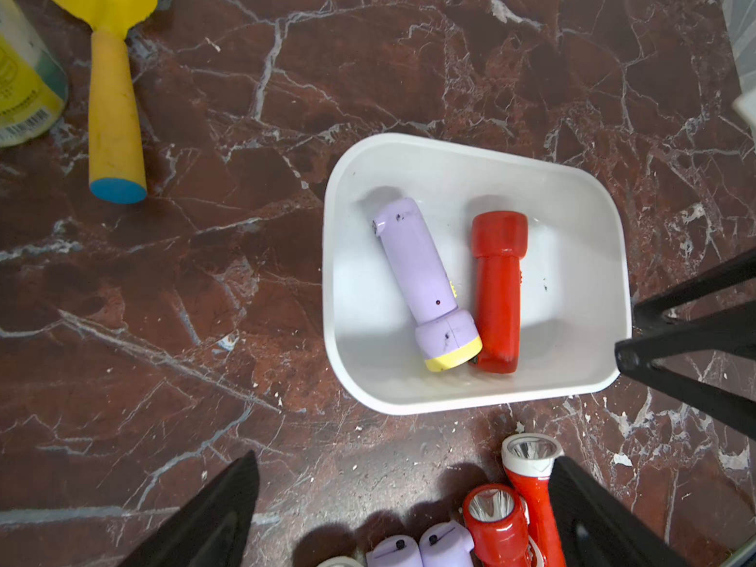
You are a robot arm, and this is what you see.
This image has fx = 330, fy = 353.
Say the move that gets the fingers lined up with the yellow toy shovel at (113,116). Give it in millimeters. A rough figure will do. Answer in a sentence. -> I'd say 169 mm left and 87 mm up.
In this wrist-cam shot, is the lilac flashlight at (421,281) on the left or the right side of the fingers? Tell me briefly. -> Easy: right.
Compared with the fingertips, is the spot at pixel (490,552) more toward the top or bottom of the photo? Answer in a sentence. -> The spot at pixel (490,552) is nearer the bottom of the photo than the fingertips.
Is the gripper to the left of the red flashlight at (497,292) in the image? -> Yep
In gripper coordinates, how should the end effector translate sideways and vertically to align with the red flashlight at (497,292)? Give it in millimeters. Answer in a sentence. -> It's 76 mm right and 32 mm down in the gripper's frame.
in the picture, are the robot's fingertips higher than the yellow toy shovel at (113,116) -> Nope.
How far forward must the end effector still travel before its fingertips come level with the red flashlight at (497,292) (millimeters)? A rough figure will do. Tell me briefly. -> Approximately 169 mm.
